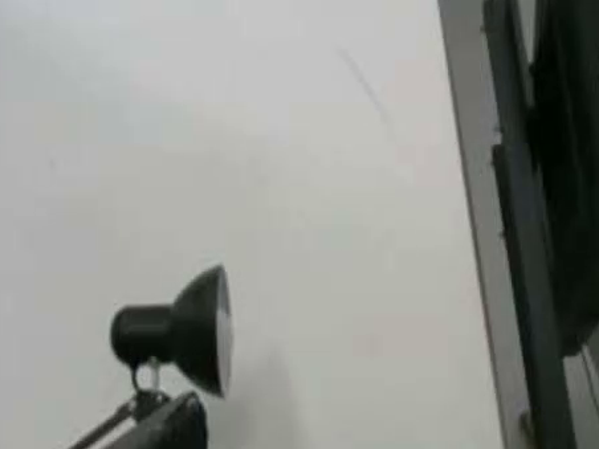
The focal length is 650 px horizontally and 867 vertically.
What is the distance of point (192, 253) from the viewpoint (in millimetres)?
1016

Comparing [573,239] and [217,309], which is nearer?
[217,309]

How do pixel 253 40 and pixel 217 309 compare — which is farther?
pixel 253 40

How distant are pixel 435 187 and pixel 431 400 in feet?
0.75

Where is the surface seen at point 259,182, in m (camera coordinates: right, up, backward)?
(-0.055, 0.044, -1.004)

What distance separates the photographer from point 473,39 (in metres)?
3.42

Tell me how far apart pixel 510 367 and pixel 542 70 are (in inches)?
80.70

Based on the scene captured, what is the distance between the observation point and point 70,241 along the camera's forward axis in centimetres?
109.1

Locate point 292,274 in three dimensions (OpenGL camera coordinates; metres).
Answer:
(-0.007, -0.058, -0.955)

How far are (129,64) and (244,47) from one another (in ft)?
0.65

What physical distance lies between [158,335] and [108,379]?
299 mm

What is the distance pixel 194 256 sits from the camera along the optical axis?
101.5cm

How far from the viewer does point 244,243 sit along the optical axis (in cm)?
99.1

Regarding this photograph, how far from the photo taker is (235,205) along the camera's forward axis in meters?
1.01

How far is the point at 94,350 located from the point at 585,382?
241.5cm

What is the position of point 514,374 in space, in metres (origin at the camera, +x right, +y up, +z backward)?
(1.012, -0.525, -2.862)

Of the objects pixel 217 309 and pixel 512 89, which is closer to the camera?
pixel 217 309

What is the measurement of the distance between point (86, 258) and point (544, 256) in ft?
2.35

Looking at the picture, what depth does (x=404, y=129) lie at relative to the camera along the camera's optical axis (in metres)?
0.94

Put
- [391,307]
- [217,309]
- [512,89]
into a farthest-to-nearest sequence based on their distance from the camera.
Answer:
[512,89]
[391,307]
[217,309]

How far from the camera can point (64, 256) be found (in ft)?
3.58

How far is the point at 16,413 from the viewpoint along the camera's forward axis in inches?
41.51

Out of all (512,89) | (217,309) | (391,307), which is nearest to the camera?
(217,309)
